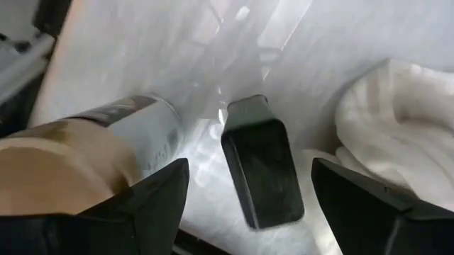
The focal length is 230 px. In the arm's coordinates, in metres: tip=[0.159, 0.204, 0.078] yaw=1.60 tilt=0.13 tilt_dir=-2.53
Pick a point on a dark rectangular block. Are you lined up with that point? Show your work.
Dark rectangular block: pixel (262, 170)
Going straight down, the gripper lands at: (253, 166)
Error right in the image ≈ 0.005 m
Error up in the image ≈ -0.002 m
Image right, in the arm's axes = (cos(yaw), sin(yaw)) = (cos(1.60), sin(1.60)) = (-0.029, 1.000)
Image up, in the arm's axes = (-sin(yaw), cos(yaw)) = (-1.000, -0.029)
Move = error right × image right + error up × image up = 0.005 × (-0.029, 1.000) + (-0.002) × (-1.000, -0.029) = (0.002, 0.005) m
Goal = tip + move = (0.159, 0.204) + (0.002, 0.005) = (0.161, 0.209) m
Length of the move = √(0.002² + 0.005²) = 0.005 m
Lined up (within 0.02 m)? 0.005 < 0.02, so yes
